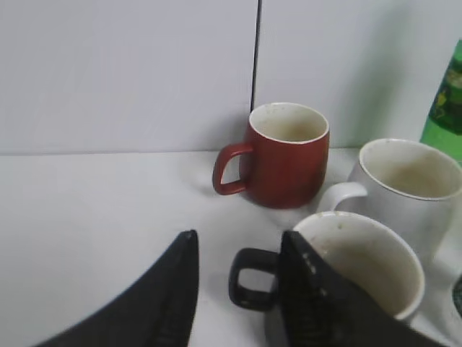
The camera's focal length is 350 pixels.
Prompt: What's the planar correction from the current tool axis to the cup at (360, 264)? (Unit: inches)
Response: 3.5 in to the right / 3.3 in down

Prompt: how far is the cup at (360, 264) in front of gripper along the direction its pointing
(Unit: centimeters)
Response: around 11.1 cm

